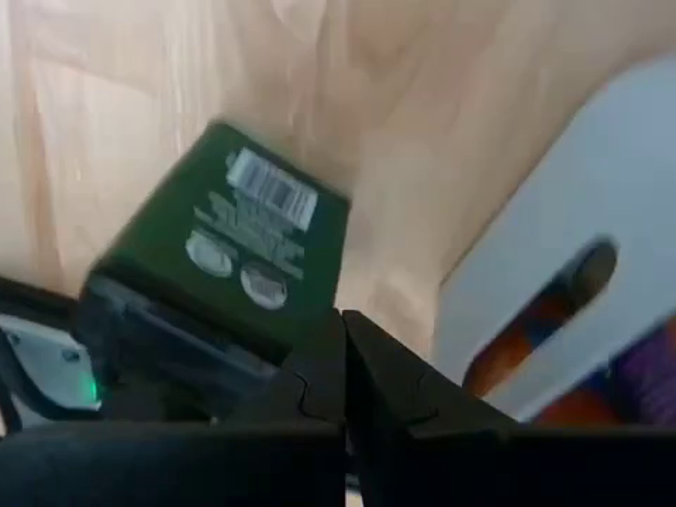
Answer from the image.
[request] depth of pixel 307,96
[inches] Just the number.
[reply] 5.6
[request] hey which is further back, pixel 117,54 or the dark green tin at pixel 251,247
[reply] pixel 117,54
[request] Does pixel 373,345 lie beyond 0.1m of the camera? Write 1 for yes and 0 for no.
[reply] 0
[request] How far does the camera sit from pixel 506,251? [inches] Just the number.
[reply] 5.7
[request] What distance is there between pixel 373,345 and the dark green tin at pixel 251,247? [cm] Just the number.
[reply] 4.9
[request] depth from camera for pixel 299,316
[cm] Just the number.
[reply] 11.4
